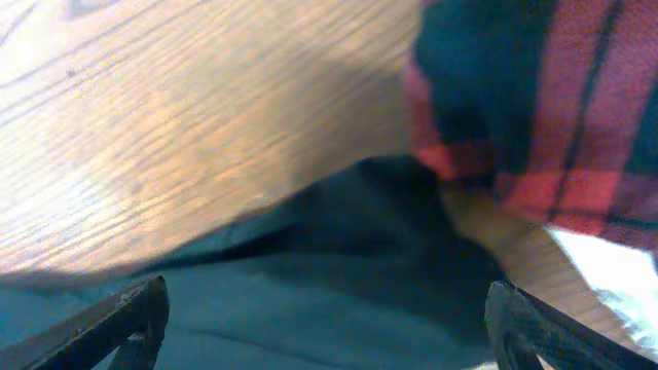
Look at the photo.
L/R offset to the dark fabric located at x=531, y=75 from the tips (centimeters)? right by 5.8 centimeters
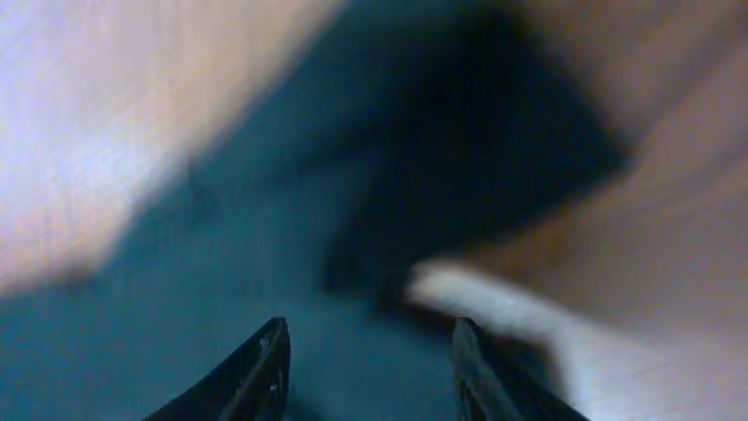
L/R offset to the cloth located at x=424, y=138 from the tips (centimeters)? right by 1.9 centimeters
